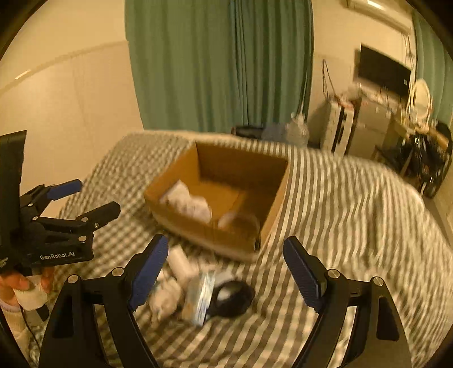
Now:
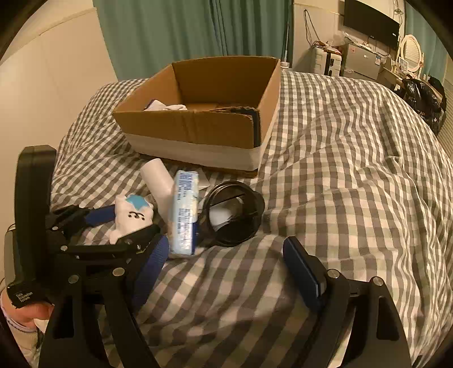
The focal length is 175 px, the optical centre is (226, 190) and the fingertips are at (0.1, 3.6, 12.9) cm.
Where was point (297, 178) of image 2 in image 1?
[284, 275]
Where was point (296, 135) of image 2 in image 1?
[293, 229]
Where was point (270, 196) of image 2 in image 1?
[261, 284]
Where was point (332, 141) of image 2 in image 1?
[320, 241]
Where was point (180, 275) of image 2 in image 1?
[193, 333]
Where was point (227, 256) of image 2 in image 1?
[225, 326]
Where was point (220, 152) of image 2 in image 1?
[229, 250]
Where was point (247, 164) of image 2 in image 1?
[248, 258]
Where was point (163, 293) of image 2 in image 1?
[182, 343]
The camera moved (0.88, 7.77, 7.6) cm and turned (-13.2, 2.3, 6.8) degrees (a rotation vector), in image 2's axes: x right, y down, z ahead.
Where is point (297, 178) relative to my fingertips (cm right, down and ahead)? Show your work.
Same point in image 1: (284, 275)
Lens distortion: too large to triangulate
Estimated depth ~ 19.8 cm
Right of the camera ~ 8.6 cm
Down from the camera ~ -1.5 cm
Offset = (right, down, depth) - fingertips = (8.6, -1.5, 19.8) - (0.1, 3.6, 12.9) = (8.5, -5.1, 6.9) cm
Is that point where the fingertips would close? no
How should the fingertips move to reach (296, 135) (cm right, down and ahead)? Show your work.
Same point in image 1: (293, 229)
Lens distortion: too large to triangulate
Estimated depth ~ 27.6 cm
Right of the camera ~ 12.1 cm
Down from the camera ~ -9.5 cm
Offset = (right, down, depth) - fingertips = (12.1, -9.5, 27.6) - (0.1, 3.6, 12.9) = (12.0, -13.1, 14.7) cm
Is that point where the fingertips would close? no
